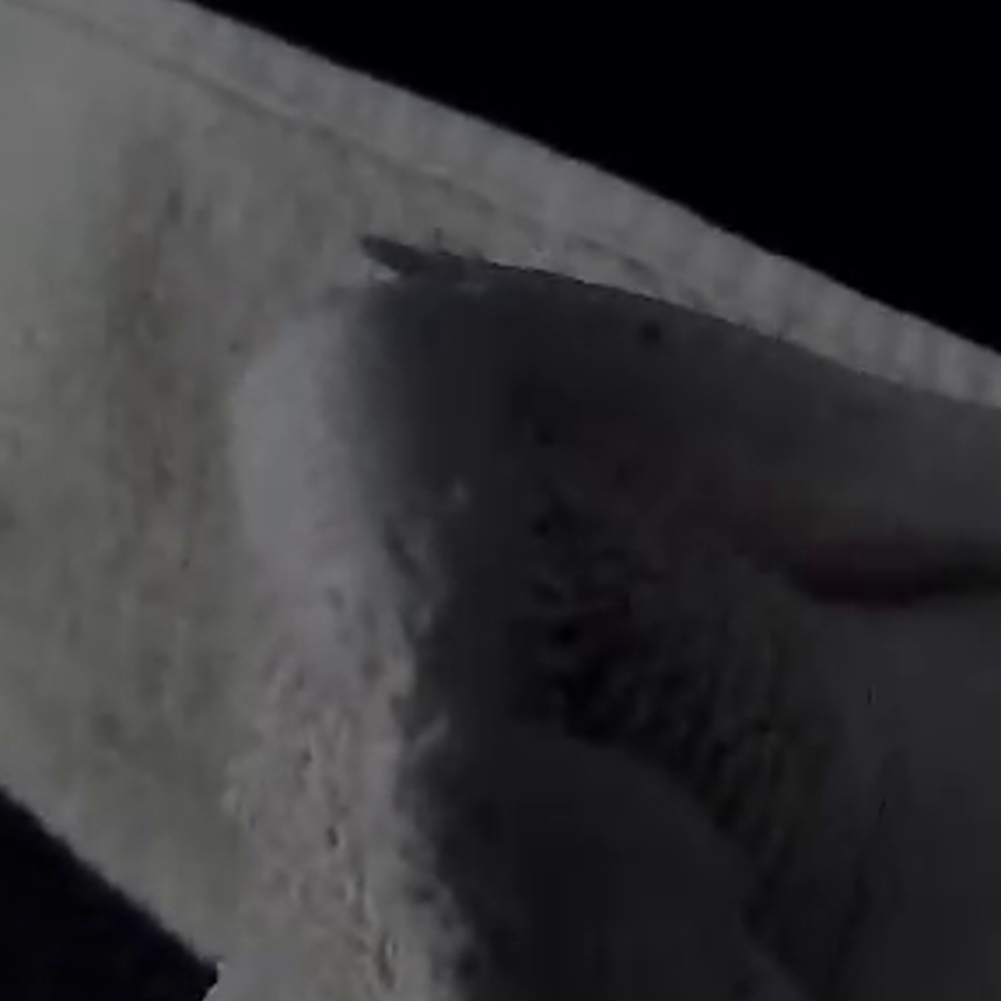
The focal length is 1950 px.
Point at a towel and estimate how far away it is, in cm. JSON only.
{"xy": [15, 274], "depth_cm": 25.8}
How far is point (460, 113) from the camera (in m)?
0.242
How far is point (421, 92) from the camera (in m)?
0.246
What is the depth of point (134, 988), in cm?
24.5
